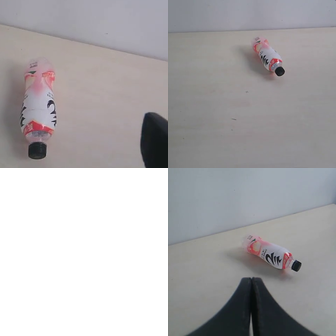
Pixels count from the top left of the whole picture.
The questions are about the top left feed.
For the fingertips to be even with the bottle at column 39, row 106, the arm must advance 28.6 centimeters.
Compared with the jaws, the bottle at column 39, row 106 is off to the left.
